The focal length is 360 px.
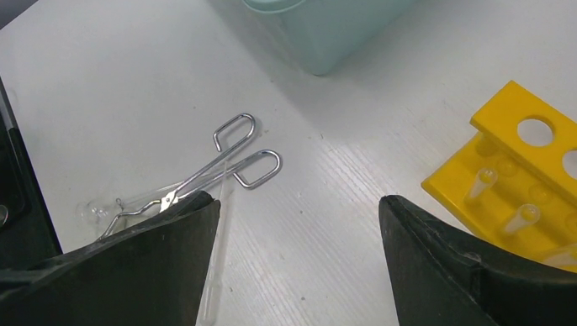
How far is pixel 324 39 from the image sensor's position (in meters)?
0.32

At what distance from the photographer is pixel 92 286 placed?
0.210 ft

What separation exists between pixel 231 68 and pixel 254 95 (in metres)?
0.05

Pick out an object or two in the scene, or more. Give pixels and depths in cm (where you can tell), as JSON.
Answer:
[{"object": "tub", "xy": [354, 5], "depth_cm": 30.3}, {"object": "yellow rack", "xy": [555, 182], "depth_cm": 21.0}, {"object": "dropper", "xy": [218, 266], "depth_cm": 35.3}, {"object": "forceps", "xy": [169, 200]}]

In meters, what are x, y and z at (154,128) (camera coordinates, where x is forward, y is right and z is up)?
(0.431, -0.157, 0.040)

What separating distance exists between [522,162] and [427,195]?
9.9 cm

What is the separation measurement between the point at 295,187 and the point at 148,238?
10.39 inches

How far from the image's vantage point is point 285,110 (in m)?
0.39

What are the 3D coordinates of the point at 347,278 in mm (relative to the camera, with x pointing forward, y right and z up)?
(314, 52, -100)

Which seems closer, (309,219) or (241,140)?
(309,219)

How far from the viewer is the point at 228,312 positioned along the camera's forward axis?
0.34 metres

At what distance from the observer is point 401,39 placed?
1.222ft

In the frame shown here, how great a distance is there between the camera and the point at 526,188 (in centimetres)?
28.0

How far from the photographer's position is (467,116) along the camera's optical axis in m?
0.33

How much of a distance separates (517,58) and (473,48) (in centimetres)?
4.0

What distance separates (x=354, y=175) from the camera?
0.34 m

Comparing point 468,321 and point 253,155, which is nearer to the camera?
point 468,321
